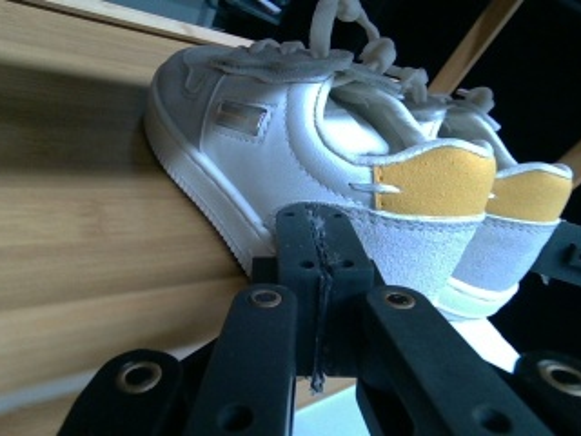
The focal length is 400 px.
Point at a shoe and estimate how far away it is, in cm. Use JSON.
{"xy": [282, 128], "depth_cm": 13.1}
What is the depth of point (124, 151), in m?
0.162
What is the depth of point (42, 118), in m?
0.155
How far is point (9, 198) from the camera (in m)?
0.124
